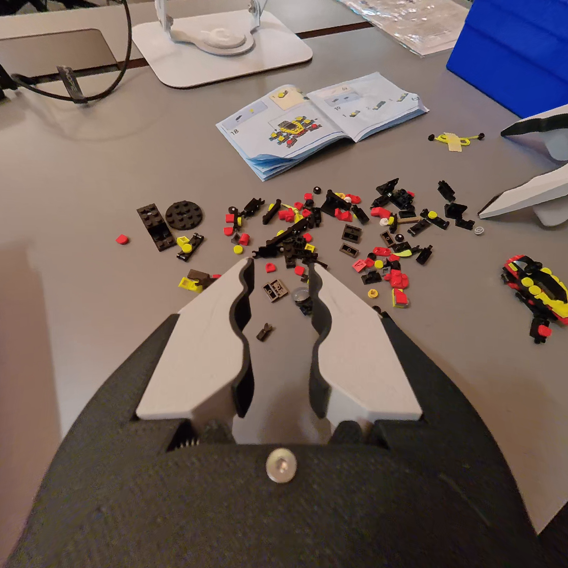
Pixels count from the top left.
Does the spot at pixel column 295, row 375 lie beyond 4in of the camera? Yes
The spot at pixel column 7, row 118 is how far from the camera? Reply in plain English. The camera sees the spot at pixel column 7, row 118 at a depth of 11.0in.
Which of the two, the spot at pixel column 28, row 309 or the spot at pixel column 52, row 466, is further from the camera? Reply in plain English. Comparing how far the spot at pixel column 28, row 309 and the spot at pixel column 52, row 466 are from the camera, the farther is the spot at pixel column 28, row 309.
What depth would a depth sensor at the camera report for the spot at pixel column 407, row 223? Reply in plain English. As far as I can tell, the spot at pixel column 407, row 223 is 10.1in from the camera.
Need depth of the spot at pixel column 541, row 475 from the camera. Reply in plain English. As far as I can tell, the spot at pixel column 541, row 475 is 6.6in from the camera.
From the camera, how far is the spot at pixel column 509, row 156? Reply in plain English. The image puts the spot at pixel column 509, row 156 at a depth of 12.6in.
